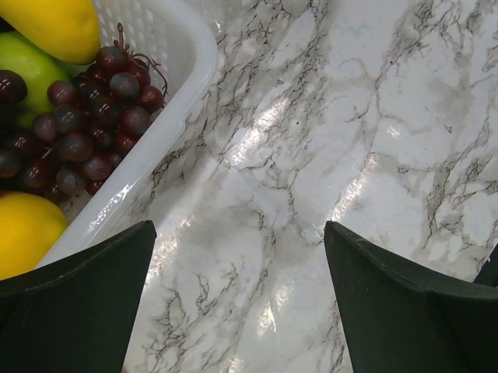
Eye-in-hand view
> Is the basket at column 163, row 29 positioned to the left or right of the gripper in this frame?
left
> How far away along the pointing direction is the basket from the gripper fingertips?
5.2 in
